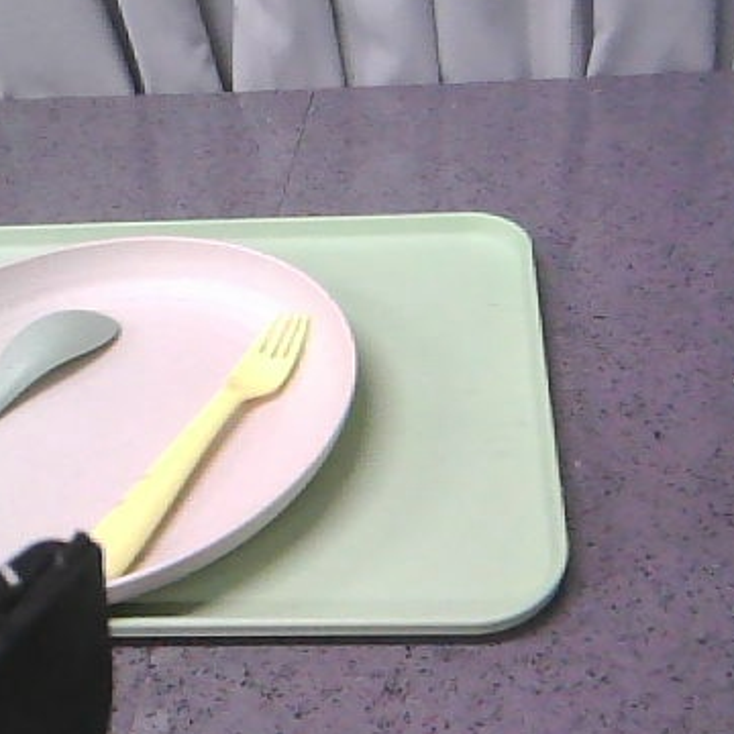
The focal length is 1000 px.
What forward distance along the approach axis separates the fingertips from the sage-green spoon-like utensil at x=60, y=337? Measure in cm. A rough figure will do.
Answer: 33
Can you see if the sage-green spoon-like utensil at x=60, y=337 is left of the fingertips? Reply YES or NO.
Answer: YES
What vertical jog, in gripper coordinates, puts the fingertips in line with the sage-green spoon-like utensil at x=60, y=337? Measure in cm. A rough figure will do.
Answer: down 9
